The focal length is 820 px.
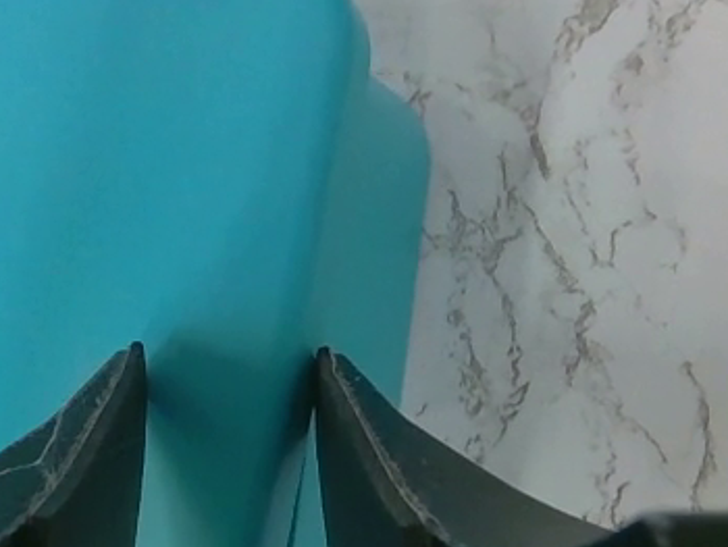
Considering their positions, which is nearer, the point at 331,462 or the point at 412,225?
the point at 331,462

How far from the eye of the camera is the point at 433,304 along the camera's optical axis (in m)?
0.20

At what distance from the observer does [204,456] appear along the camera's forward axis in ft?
0.48

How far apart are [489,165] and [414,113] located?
0.02 meters

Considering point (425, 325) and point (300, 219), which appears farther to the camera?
point (425, 325)

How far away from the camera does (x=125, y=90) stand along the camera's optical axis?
167mm

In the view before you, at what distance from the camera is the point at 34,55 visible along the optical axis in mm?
176

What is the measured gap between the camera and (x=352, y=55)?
161 mm

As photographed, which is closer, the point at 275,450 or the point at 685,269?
the point at 275,450

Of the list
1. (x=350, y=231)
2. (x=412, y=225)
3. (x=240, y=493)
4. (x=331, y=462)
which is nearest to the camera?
(x=331, y=462)

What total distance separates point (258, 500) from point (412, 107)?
0.11m

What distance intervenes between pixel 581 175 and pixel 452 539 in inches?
5.37

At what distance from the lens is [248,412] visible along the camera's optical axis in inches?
5.82

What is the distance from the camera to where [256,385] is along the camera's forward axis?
14.8 centimetres

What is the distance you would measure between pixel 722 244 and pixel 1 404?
155 mm

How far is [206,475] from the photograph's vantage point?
147 mm

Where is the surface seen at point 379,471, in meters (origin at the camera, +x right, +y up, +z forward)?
(0.002, -0.022, 0.093)

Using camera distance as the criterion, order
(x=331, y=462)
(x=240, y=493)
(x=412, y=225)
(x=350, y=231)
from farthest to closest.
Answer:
1. (x=412, y=225)
2. (x=350, y=231)
3. (x=240, y=493)
4. (x=331, y=462)

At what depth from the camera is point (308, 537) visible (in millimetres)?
165

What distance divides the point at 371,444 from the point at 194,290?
64 mm

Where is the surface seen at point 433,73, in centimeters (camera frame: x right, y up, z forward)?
(1.7, 5.0, 20.6)

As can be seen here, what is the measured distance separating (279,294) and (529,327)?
69 millimetres

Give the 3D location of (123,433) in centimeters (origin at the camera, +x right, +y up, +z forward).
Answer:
(-3.4, -2.3, 11.3)
